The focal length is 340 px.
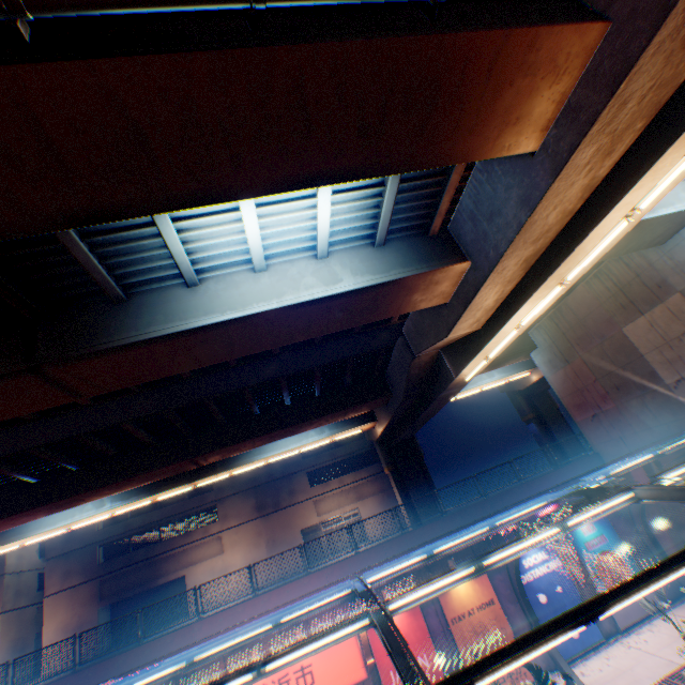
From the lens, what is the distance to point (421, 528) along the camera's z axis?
56.7ft

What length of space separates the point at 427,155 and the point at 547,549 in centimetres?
1953

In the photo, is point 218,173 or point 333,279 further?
point 333,279

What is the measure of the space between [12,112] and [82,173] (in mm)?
862

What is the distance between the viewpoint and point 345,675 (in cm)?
1420

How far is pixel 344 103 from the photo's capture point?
198 inches

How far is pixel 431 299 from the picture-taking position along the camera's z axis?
11328mm

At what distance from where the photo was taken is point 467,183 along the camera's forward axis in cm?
927

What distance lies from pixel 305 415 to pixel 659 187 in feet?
53.4

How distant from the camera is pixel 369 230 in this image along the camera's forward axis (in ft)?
32.1

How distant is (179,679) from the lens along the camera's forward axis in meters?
13.2

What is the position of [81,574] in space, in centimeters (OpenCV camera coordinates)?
(-2429, 2160, 3192)

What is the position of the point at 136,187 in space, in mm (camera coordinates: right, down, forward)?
(-3045, -2286, 5062)

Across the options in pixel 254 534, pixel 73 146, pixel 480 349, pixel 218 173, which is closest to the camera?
pixel 73 146

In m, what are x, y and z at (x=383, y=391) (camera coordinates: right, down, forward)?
(2.39, 2.83, 19.89)

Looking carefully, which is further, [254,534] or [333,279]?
[254,534]

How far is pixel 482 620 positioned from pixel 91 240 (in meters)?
20.5

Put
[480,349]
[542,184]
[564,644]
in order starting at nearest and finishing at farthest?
[542,184] → [480,349] → [564,644]

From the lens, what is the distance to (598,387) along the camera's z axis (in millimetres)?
18656

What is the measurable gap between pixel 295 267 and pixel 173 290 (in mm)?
3216

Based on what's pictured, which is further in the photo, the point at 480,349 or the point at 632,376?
the point at 632,376

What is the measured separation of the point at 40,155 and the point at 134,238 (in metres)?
3.34

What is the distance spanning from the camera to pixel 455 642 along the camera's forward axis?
15.1 meters
